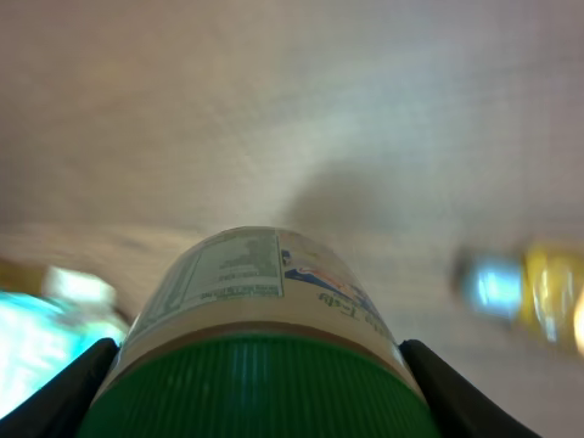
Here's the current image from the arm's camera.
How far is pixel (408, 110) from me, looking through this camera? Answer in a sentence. The camera is separated from pixel (408, 110) by 26.1 centimetres.
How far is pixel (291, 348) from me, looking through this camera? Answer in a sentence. The camera is separated from pixel (291, 348) by 6.2 centimetres.
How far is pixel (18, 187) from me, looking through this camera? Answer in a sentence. The camera is separated from pixel (18, 187) by 30.3 centimetres.
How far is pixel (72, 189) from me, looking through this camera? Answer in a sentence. The camera is separated from pixel (72, 189) by 29.7 centimetres.
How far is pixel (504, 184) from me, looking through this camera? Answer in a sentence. The camera is separated from pixel (504, 184) by 25.8 centimetres.
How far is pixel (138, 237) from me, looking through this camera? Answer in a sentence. The camera is separated from pixel (138, 237) by 29.3 centimetres.
